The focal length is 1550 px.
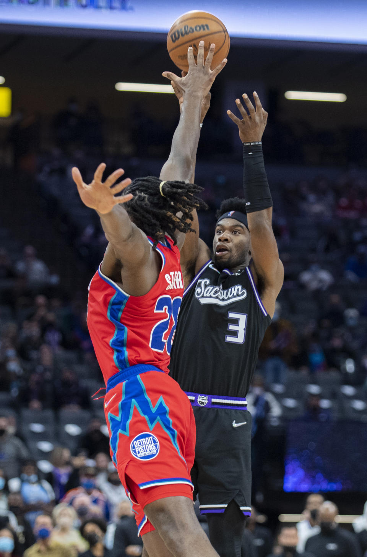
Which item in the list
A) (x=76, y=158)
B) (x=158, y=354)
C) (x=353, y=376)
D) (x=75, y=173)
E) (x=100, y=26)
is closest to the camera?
(x=75, y=173)

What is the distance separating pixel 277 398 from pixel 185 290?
15.8 m

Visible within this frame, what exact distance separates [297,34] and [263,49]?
43.2 feet

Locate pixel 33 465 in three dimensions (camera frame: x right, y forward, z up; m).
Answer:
(-1.88, 19.41, -2.35)

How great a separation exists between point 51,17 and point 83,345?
680 centimetres

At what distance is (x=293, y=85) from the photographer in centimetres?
4375

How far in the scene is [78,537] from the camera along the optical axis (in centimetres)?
1712

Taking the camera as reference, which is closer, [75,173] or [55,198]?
[75,173]

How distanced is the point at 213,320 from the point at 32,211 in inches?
1149

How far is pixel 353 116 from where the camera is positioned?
161 feet

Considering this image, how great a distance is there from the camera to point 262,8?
75.6ft

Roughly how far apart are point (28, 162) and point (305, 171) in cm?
747

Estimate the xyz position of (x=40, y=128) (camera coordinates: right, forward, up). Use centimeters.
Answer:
(-372, 4028, 390)

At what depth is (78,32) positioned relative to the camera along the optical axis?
23547 millimetres

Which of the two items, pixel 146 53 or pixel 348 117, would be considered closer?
pixel 146 53

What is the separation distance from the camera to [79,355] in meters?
26.5

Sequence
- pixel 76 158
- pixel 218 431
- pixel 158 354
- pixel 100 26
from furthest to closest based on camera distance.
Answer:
pixel 76 158
pixel 100 26
pixel 218 431
pixel 158 354

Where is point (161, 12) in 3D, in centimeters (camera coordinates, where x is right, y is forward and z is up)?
(-32, 2289, 393)

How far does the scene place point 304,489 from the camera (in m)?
21.7

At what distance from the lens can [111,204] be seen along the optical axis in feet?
20.4

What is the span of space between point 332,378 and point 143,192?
19.3 metres

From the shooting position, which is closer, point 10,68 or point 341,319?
point 341,319

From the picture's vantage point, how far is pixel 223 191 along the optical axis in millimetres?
37156
